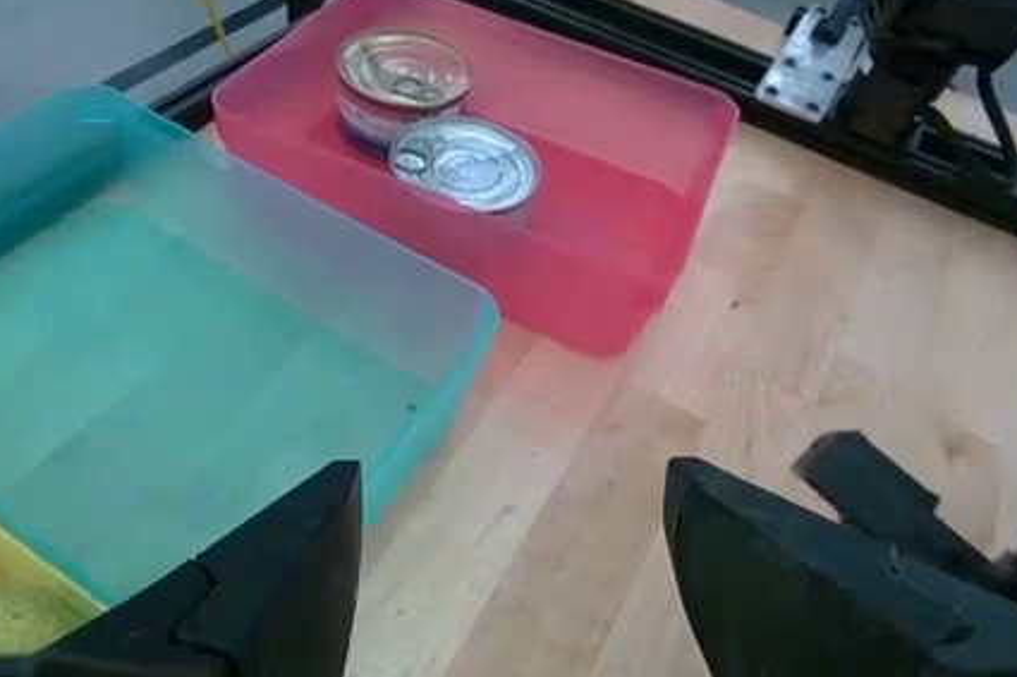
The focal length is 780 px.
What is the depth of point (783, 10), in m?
2.65
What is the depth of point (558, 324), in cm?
39.6
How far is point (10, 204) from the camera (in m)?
0.38
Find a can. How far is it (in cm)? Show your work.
Location: (405, 77)
Edge pixels: (339, 107), (456, 50)
Apparent span = sqrt((456 - 339)**2 + (107 - 50)**2) = 130 px
Real span ~ 8.4 cm
Distance = focal length * real span / apparent span = 780 * 8.4 / 130 = 50.4 cm
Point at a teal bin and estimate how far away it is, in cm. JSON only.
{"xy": [130, 338], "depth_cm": 37.2}
